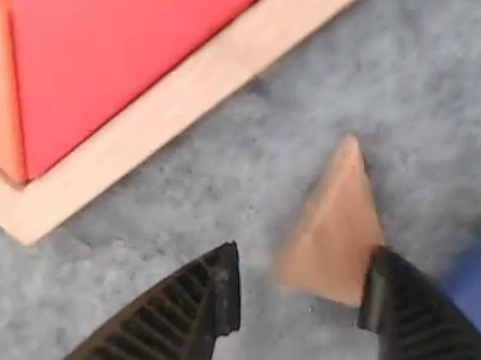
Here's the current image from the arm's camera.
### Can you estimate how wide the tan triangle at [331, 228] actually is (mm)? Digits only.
18

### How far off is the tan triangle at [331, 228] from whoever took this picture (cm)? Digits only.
12.0

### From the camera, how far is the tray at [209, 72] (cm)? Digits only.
10.4

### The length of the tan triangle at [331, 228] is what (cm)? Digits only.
3.2

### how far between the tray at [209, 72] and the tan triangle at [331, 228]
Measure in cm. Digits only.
4.2

